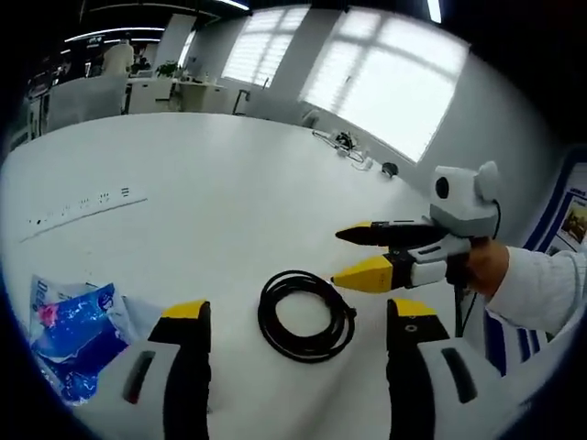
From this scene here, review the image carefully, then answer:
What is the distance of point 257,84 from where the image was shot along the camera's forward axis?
2675 mm

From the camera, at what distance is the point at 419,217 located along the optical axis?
77.4 cm

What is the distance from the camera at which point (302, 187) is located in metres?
0.482

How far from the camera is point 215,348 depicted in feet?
0.456

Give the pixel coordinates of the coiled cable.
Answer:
[306,314]

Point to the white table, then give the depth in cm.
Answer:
(202, 192), 30.7 cm

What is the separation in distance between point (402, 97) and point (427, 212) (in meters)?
1.452

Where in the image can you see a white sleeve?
(541, 290)

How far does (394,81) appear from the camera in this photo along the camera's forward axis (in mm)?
1548

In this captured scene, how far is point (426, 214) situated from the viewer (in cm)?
88.3

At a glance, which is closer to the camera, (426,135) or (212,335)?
(212,335)

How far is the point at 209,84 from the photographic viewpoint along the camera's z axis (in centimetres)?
221.9

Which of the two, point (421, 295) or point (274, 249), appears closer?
point (274, 249)

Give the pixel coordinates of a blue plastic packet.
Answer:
(73,335)

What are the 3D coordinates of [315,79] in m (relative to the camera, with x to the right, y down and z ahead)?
(0.229, -1.858, 2.099)

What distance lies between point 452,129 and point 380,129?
0.830m

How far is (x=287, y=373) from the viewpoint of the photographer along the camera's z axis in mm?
145

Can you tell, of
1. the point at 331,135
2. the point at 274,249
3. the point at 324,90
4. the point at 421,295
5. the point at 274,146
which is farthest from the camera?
the point at 324,90

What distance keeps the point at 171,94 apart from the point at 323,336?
227.77 inches

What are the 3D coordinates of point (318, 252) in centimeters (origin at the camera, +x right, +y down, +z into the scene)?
(3.2, 5.6, 31.2)

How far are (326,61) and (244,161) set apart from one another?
2.472 metres
